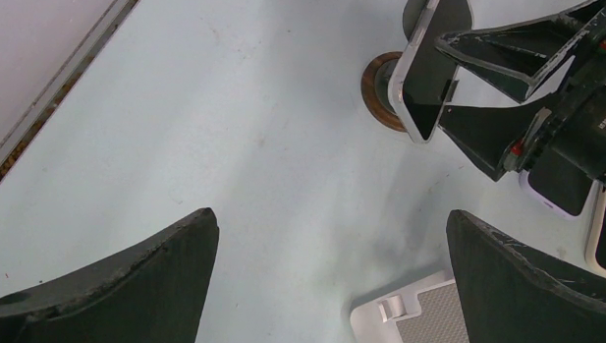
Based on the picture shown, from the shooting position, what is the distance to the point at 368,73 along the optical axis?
0.441 m

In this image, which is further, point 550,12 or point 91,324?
point 550,12

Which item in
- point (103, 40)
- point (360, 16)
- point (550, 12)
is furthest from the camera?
point (550, 12)

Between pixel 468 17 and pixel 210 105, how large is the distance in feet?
0.843

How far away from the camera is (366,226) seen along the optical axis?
1.299ft

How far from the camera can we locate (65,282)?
0.295 ft

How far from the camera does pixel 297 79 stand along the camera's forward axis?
431 millimetres

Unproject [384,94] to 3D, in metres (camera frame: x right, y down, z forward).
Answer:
(0.085, -0.079, 0.430)

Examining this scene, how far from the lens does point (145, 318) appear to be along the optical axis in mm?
99

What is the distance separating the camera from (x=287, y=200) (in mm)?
392

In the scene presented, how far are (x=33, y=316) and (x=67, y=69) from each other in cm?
41.2

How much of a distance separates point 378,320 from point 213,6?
0.346 metres

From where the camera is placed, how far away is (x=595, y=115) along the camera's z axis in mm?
264

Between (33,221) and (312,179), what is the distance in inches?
9.19

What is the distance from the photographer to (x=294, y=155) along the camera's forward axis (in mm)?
406

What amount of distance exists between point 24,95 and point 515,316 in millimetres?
446

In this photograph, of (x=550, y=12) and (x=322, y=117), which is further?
(x=550, y=12)

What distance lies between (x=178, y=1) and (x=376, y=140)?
24.6 centimetres

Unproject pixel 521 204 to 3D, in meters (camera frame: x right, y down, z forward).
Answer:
(0.230, 0.035, 0.428)

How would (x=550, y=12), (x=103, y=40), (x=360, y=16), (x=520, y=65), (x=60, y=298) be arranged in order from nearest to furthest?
(x=60, y=298) < (x=520, y=65) < (x=103, y=40) < (x=360, y=16) < (x=550, y=12)

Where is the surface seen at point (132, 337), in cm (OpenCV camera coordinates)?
(-3.6, 3.6, 9.3)

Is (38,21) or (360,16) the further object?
(360,16)

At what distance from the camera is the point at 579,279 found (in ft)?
0.263
